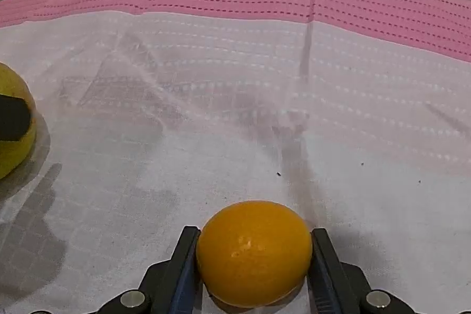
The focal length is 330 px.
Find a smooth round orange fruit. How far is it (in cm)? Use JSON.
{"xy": [254, 248], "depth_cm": 9.5}
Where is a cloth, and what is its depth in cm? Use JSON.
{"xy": [468, 155], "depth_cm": 15.6}
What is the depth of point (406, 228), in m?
0.13
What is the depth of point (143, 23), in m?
0.24
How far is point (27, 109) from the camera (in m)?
0.13
